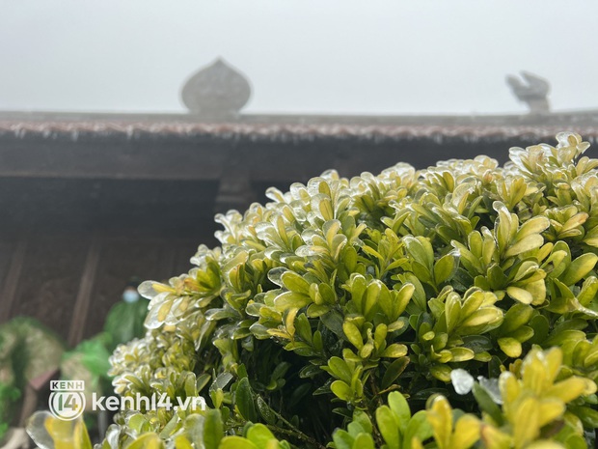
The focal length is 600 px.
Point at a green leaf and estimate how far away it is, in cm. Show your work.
Pixel: (245, 400)
Edge pixels: (240, 379), (250, 420)
Span in the image = sqrt((250 - 240)^2 + (420 - 379)^2) = 42 px
Real span: about 2.1 cm
Distance from the camera = focal length * real span / span in the image = 600 * 2.1 / 42 = 30.0 cm
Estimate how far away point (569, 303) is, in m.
0.300
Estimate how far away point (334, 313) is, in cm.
30.5
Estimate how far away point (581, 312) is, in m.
0.303
